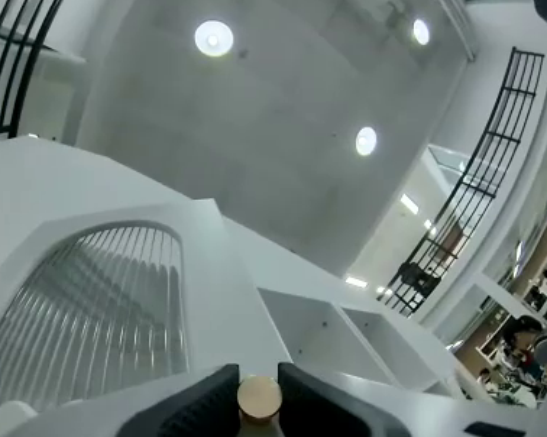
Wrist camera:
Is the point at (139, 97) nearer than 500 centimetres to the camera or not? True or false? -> True
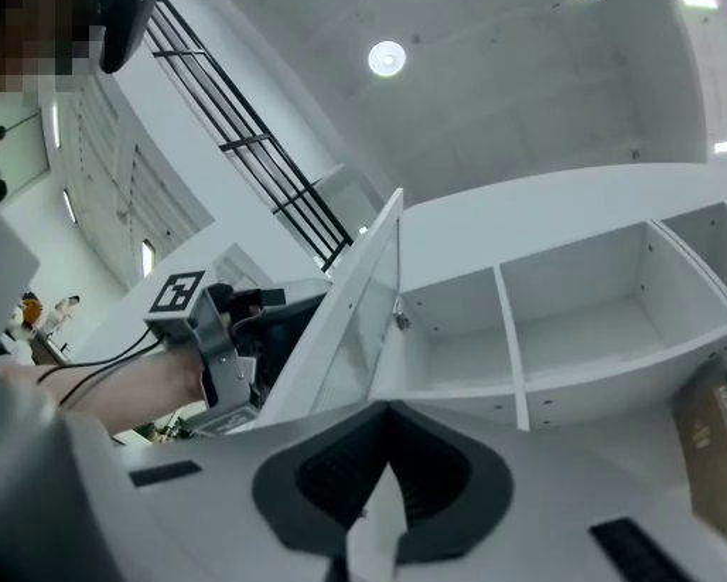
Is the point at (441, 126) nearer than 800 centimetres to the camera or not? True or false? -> True
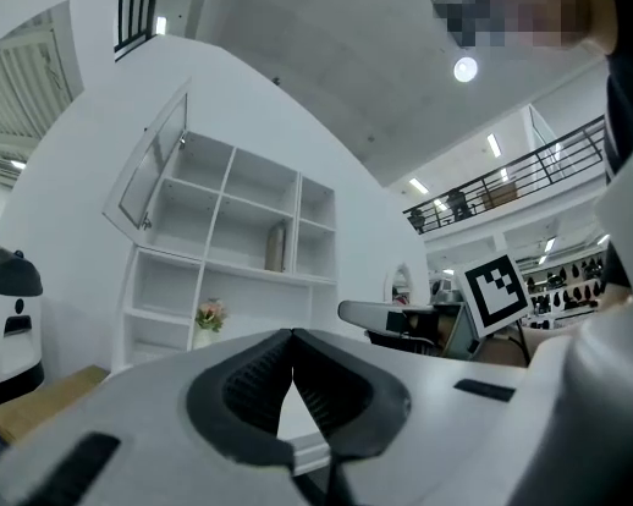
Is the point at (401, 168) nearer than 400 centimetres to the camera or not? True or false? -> False
